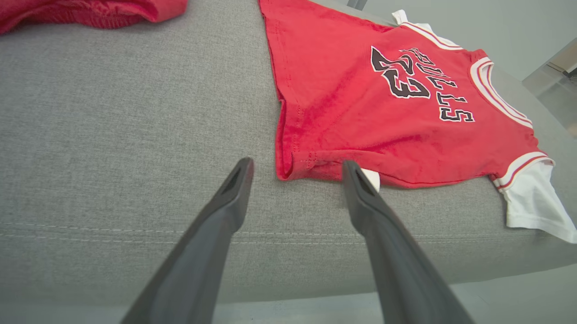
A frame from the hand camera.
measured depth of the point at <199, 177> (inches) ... 6.4
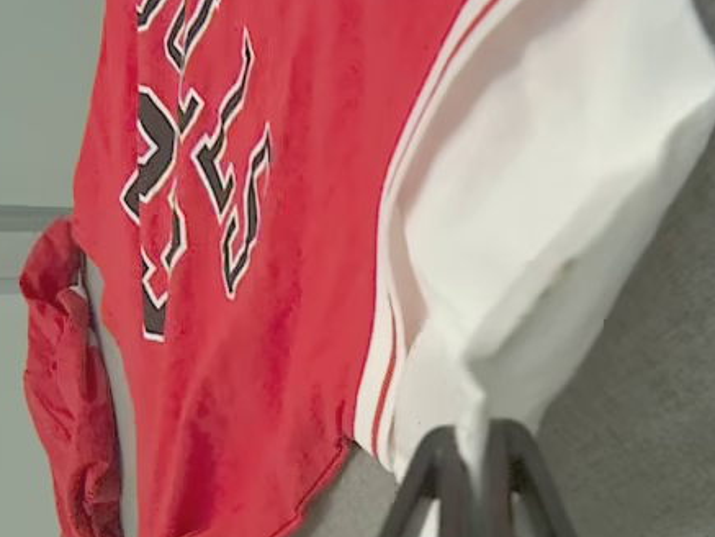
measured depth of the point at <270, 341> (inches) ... 10.7
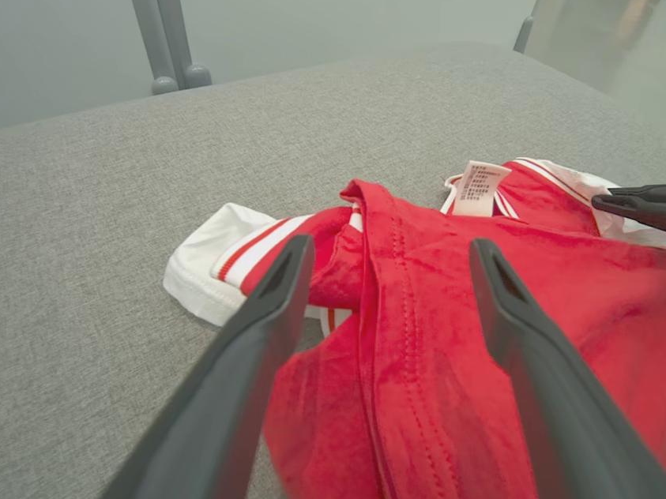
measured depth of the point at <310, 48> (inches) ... 28.1
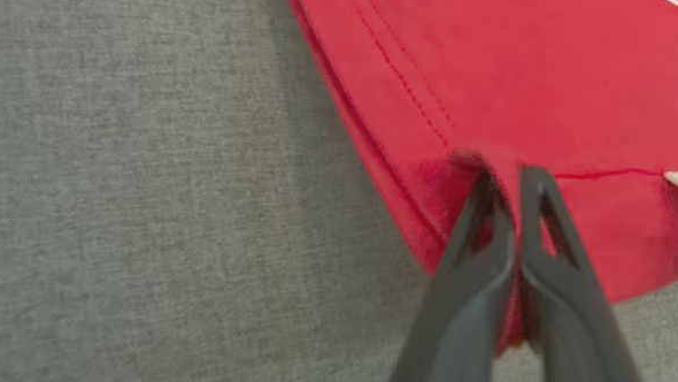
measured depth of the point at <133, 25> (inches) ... 5.9
